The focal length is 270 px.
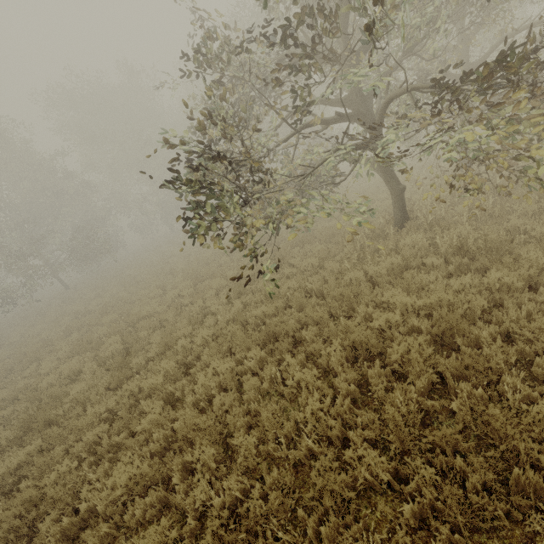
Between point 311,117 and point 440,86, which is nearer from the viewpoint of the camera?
point 440,86

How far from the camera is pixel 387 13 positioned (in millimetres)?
4305

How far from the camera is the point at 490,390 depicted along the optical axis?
3.86m

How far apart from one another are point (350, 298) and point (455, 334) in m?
2.32

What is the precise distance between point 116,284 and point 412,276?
2100 cm

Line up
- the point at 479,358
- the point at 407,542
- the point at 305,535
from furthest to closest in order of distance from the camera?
1. the point at 479,358
2. the point at 305,535
3. the point at 407,542

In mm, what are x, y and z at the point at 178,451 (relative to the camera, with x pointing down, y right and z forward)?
(3194, -1669, 4832)

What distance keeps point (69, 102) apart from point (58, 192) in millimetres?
11750

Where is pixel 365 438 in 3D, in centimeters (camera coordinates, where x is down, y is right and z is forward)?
(238, 134, 389)

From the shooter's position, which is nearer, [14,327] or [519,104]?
[519,104]

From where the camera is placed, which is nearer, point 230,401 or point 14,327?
point 230,401

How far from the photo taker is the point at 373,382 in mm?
4520

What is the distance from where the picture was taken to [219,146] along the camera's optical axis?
792cm

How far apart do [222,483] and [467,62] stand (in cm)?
1522

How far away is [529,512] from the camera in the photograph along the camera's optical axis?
106 inches

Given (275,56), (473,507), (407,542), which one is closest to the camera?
(473,507)

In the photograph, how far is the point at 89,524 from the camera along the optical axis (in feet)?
14.9

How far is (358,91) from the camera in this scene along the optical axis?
8.14 meters

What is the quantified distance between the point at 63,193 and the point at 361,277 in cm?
2957

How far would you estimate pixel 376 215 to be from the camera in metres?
12.0

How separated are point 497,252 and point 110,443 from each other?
948cm

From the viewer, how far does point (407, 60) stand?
39.0 feet

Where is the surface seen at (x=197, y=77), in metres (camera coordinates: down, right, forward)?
(-4.73, -1.81, 6.62)
